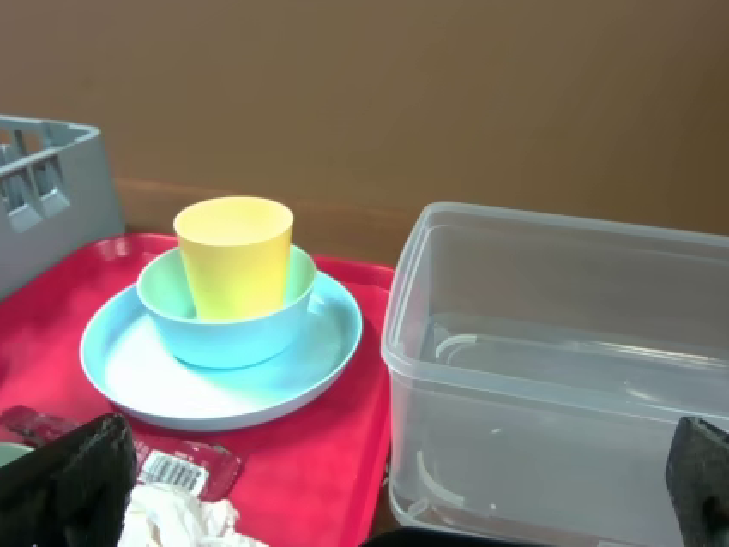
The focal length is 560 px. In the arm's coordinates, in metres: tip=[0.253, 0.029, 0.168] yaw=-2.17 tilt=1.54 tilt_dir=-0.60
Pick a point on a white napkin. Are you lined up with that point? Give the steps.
White napkin: at (172, 522)
Where the gripper would land if lowered straight down: below the picture
Gap right in the picture ≈ -0.086 m
Gap up in the picture ≈ 0.083 m
Picture right, in the arm's axes = (cos(yaw), sin(yaw)) = (cos(-2.17), sin(-2.17)) = (-0.564, -0.826)
Picture up, in the arm's axes = (-sin(yaw), cos(yaw)) = (0.826, -0.564)
Move = gap right · picture right + gap up · picture up = -0.086 · (-0.564, -0.826) + 0.083 · (0.826, -0.564) = (0.117, 0.024) m
Target = tip + move = (0.253, 0.029) + (0.117, 0.024) = (0.370, 0.053) m
Length of the move = √(0.117² + 0.024²) = 0.119 m
Lined up (within 0.02 m)? 0.119 ≥ 0.02, so no
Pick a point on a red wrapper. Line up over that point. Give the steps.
Red wrapper: at (194, 465)
Where the gripper would land if lowered straight down: below the picture
Gap right in the picture ≈ -0.098 m
Gap up in the picture ≈ 0.138 m
Picture right, in the arm's axes = (cos(yaw), sin(yaw)) = (cos(-2.17), sin(-2.17)) = (-0.564, -0.826)
Picture up, in the arm's axes = (-sin(yaw), cos(yaw)) = (0.826, -0.564)
Move = gap right · picture right + gap up · picture up = -0.098 · (-0.564, -0.826) + 0.138 · (0.826, -0.564) = (0.169, 0.003) m
Target = tip + move = (0.253, 0.029) + (0.169, 0.003) = (0.422, 0.032) m
Length of the move = √(0.169² + 0.003²) = 0.169 m
Already lined up (within 0.02 m)? 0.169 ≥ 0.02, so no
